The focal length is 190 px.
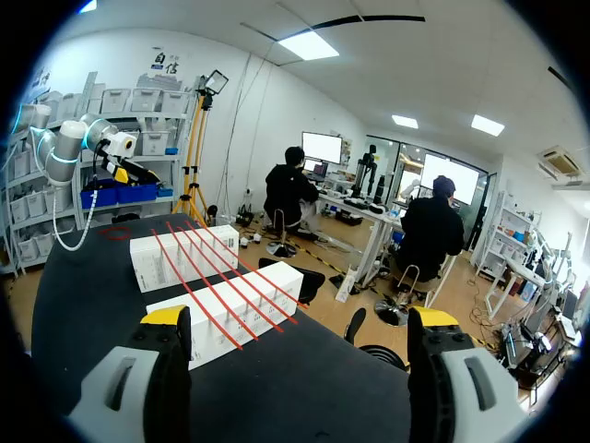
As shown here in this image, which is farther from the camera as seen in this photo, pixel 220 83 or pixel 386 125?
pixel 386 125

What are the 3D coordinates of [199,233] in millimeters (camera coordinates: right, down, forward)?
(-244, 20, 429)

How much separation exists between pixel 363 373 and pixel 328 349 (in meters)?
0.09

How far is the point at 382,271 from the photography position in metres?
2.18

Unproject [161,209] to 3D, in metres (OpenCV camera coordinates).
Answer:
(-1.719, -0.209, 1.970)

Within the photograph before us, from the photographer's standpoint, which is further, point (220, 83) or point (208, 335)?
point (220, 83)

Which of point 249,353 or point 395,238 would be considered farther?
point 395,238

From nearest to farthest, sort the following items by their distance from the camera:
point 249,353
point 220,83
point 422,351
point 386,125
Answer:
point 422,351
point 249,353
point 220,83
point 386,125

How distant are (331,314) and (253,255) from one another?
3.420ft

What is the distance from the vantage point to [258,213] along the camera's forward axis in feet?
10.67

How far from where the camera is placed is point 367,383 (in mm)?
242

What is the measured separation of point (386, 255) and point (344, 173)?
300.4cm

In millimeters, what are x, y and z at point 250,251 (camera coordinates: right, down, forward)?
(-551, 284, 2099)

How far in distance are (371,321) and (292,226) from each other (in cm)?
121.2

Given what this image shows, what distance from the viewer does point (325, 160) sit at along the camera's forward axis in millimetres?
2435

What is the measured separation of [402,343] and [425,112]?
372.2 cm

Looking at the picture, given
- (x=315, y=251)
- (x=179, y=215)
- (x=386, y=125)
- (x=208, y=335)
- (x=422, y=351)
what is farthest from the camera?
(x=386, y=125)

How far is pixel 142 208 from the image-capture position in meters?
1.73

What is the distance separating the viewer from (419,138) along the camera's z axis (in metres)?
4.34

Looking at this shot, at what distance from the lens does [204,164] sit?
2.27m

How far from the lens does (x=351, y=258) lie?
95.64 inches

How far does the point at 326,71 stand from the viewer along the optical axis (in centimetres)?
238.7

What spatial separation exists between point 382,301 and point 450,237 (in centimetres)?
90.5
